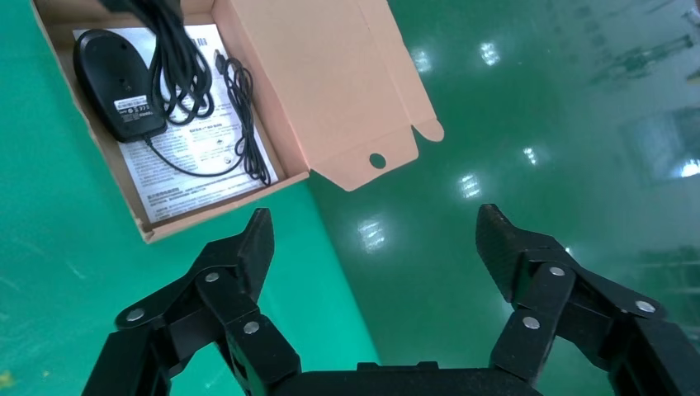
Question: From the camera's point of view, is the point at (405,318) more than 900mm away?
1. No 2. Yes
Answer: 1.

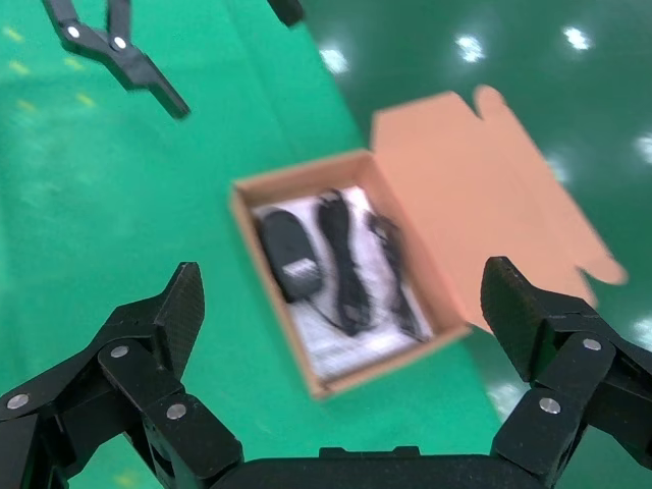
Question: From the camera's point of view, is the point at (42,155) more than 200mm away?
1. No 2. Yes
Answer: 2.

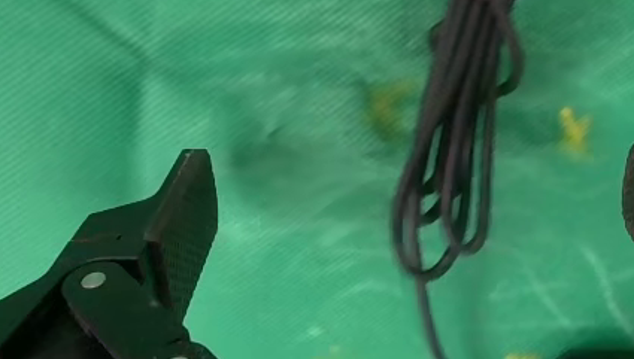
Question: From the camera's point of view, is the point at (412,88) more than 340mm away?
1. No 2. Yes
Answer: 1.

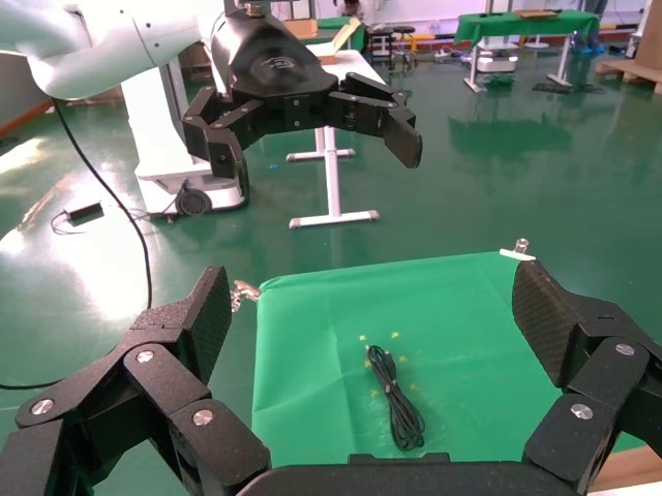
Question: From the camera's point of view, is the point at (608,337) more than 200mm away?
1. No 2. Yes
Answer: 1.

